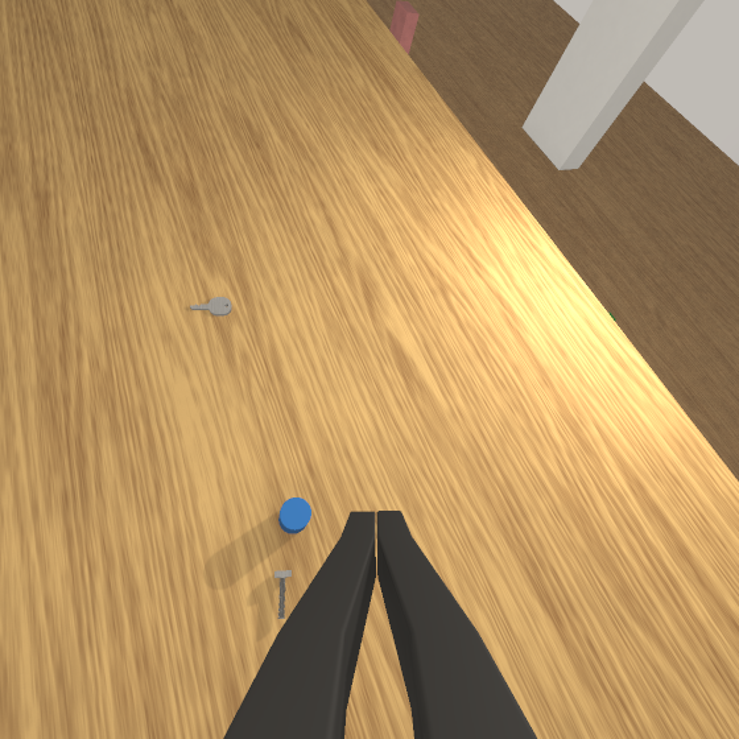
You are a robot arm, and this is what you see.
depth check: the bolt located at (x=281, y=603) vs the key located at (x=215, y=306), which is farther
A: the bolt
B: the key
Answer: B
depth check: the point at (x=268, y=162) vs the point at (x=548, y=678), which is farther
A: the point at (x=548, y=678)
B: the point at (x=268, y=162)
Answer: B
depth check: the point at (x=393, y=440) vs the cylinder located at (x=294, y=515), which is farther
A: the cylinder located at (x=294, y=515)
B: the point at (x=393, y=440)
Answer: B
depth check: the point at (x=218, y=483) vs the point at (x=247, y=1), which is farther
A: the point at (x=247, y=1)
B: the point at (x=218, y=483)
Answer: A
